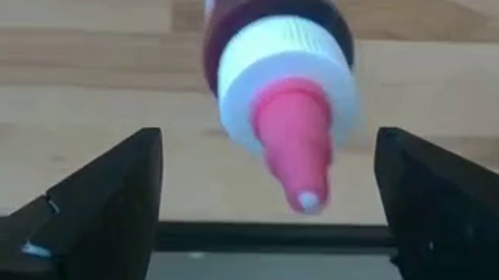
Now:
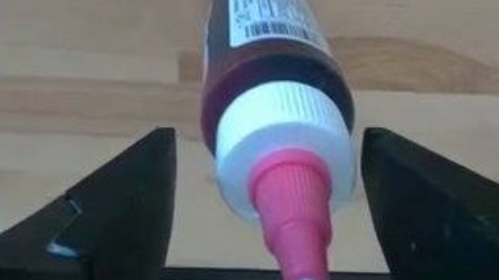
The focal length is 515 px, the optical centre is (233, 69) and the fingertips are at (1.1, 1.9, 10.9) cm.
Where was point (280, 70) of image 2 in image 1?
[285, 5]
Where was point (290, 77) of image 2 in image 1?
[293, 12]
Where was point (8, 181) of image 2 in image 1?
[9, 136]
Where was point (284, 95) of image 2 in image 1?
[287, 27]
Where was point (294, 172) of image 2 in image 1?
[297, 99]
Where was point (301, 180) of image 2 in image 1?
[303, 106]
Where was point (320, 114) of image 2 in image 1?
[322, 46]
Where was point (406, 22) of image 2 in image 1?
out of view
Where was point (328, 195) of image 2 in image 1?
[329, 123]
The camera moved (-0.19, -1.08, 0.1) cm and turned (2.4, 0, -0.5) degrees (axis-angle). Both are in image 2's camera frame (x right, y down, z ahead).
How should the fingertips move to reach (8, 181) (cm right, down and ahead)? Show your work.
In image 1: (9, 136)
Lens distortion: small
Corrected for the turn = (9, 136) rotated by (-2.4, 0, 0.5) degrees = (7, 156)
Parallax in y = 156 - 181 = -25 px
Pixels from centre = 156 - 69 = 87 px
Depth = (focal length * move down - pixels from centre * move ahead) / parallax = (515 * (-1.08) - 87 * 0.1) / (-25) = (-556.2 - 8.7) / (-25) = -564.9 / (-25) = 22.6 cm
Right of the camera = (x - centre x) * depth / focal length = (8 - 233) * 22.6 / 515 = -9.9 cm
Down from the camera = (y - centre y) * depth / focal length = (181 - 69) * 22.6 / 515 = 4.9 cm
Offset = (right, down, depth) - fingertips = (-9.9, 4.9, 22.6) - (1.1, 1.9, 10.9) = (-11.0, 3.0, 11.7) cm
Between the fingers? no
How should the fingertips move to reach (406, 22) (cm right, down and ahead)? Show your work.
In image 1: out of view, so can't triangulate
Depth: about 18.8 cm
Right of the camera = (x - centre x) * depth / focal length = (406 - 233) * 18.8 / 515 = 6.3 cm
Down from the camera = (y - centre y) * depth / focal length = (22 - 69) * 18.8 / 515 = -1.7 cm
Offset = (right, down, depth) - fingertips = (6.3, -1.7, 18.8) - (1.1, 1.9, 10.9) = (5.2, -3.6, 7.9) cm
Between the fingers? no
